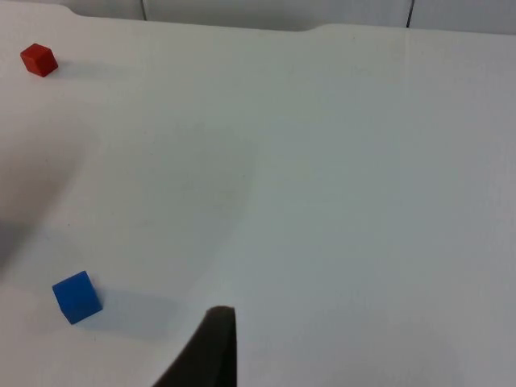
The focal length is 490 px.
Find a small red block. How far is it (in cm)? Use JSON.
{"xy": [38, 58], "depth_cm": 64.2}
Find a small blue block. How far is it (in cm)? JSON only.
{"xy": [77, 300], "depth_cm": 40.4}
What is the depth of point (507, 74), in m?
0.641
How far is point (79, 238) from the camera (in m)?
0.483
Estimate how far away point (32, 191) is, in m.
0.524
